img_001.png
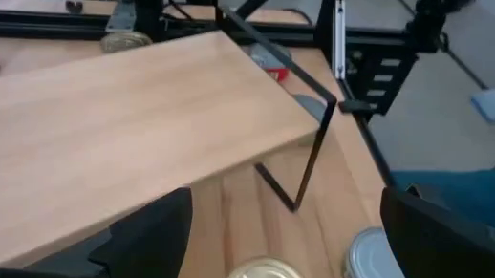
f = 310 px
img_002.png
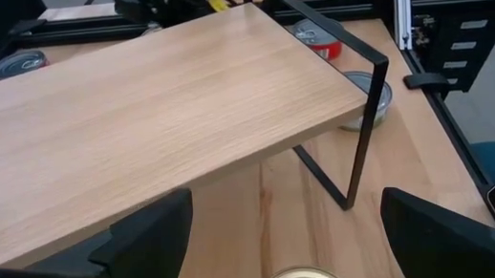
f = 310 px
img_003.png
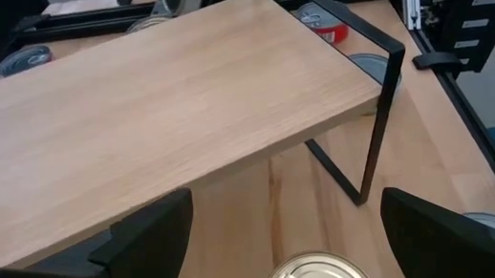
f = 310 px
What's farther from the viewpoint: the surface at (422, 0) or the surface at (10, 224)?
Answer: the surface at (422, 0)
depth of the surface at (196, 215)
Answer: 0.327 m
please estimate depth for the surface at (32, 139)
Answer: 0.220 m
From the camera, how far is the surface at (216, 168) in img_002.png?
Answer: 0.190 m
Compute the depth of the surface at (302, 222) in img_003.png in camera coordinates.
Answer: 0.304 m
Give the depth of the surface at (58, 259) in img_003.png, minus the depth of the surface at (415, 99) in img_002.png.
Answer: -0.363 m
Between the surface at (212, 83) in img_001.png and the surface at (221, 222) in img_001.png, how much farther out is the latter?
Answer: 0.051 m
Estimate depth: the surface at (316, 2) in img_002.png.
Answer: 0.600 m
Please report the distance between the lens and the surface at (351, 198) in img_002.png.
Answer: 0.303 m
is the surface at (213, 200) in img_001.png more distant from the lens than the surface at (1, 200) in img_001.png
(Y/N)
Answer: Y
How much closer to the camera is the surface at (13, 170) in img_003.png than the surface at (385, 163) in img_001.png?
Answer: 0.261 m
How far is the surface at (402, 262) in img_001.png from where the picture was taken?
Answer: 0.091 m
